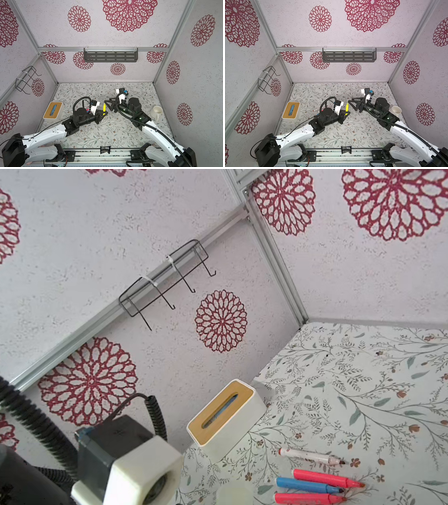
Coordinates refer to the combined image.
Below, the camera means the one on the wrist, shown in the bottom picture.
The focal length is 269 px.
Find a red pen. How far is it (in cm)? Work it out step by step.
Location: (326, 479)
Edges: (291, 473), (363, 486)
Apparent span = √((363 - 291)² + (486 - 473)²) = 73 px
Real span ≈ 11.7 cm
Depth = focal length × real span / apparent span = 269 × 11.7 / 73 = 43.1 cm
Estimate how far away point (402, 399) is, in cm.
47.9
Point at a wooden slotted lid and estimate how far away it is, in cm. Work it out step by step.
Location: (226, 418)
Edges: (193, 436), (245, 385)
Apparent span = √((245 - 193)² + (436 - 385)²) = 73 px
Real span ≈ 17.0 cm
Depth = focal length × real span / apparent span = 269 × 17.0 / 73 = 62.6 cm
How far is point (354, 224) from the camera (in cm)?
58.4
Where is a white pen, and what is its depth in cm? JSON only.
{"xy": [310, 456], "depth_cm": 48.0}
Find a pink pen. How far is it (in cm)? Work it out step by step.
Location: (307, 499)
Edges: (274, 499), (346, 499)
Apparent span = 346 - 274 = 72 px
Real span ≈ 11.5 cm
Depth = focal length × real span / apparent span = 269 × 11.5 / 72 = 43.0 cm
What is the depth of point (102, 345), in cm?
64.6
